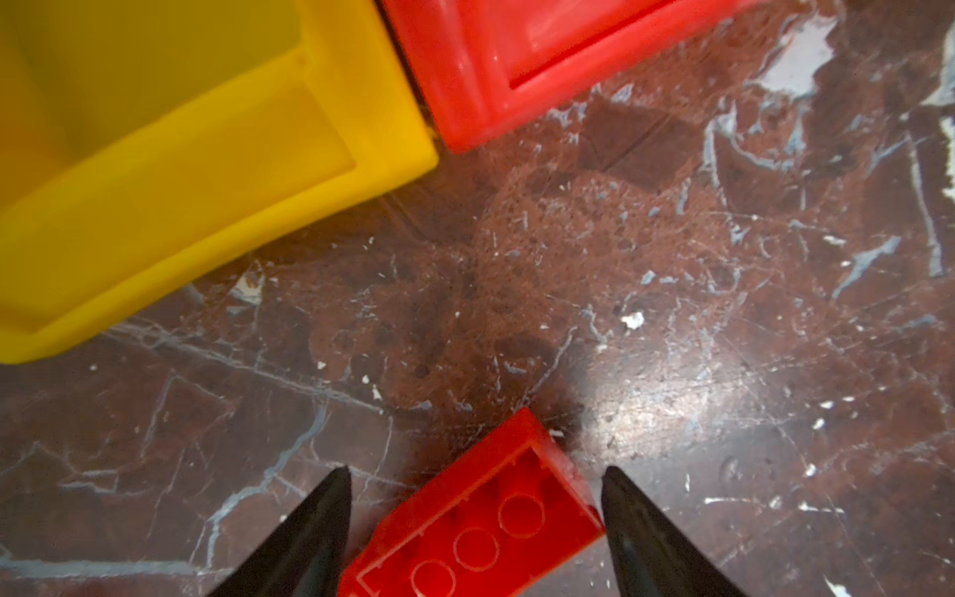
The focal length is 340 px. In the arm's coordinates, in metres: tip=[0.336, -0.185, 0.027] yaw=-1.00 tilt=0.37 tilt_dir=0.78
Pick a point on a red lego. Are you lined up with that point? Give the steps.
Red lego: at (502, 517)
Going straight down, the gripper lands at: (473, 490)
Offset right in the image ≈ 0.008 m
Offset up in the image ≈ -0.005 m
Image right, in the arm's axes = (cos(yaw), sin(yaw)) = (cos(-1.00), sin(-1.00)) = (0.540, -0.841)
Image up, in the arm's axes = (-sin(yaw), cos(yaw)) = (0.841, 0.540)
Move = offset right × image right + offset up × image up = 0.008 × (0.540, -0.841) + (-0.005) × (0.841, 0.540) = (0.000, -0.009) m
Target = tip + move = (0.336, -0.185) + (0.000, -0.009) = (0.336, -0.194) m
Length of the move = √(0.000² + (-0.009)²) = 0.009 m
Lined up (within 0.02 m)? 0.009 < 0.02, so yes
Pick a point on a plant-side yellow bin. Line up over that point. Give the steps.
Plant-side yellow bin: at (200, 123)
Going straight down, the gripper lands at: (473, 490)
Offset right in the image ≈ -0.047 m
Offset up in the image ≈ 0.082 m
Image right, in the arm's axes = (cos(yaw), sin(yaw)) = (cos(-1.00), sin(-1.00)) = (0.540, -0.841)
Image up, in the arm's axes = (-sin(yaw), cos(yaw)) = (0.841, 0.540)
Move = offset right × image right + offset up × image up = -0.047 × (0.540, -0.841) + 0.082 × (0.841, 0.540) = (0.044, 0.084) m
Target = tip + move = (0.336, -0.185) + (0.044, 0.084) = (0.380, -0.101) m
Length of the move = √(0.044² + 0.084²) = 0.095 m
Lined up to begin with (within 0.02 m)? 0.095 ≥ 0.02, so no
